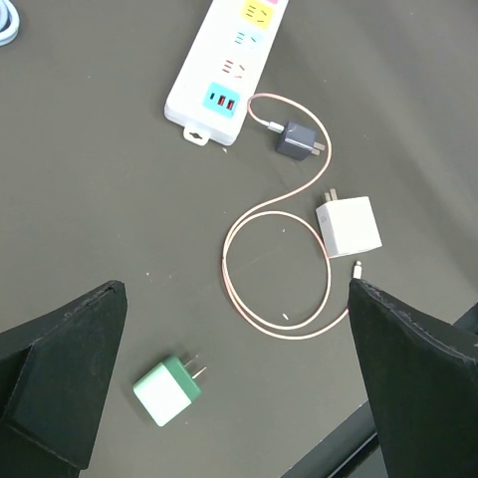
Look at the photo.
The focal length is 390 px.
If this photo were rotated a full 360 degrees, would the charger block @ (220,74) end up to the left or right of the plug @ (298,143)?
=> Left
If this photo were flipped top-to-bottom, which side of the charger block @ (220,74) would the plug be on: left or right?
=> Right
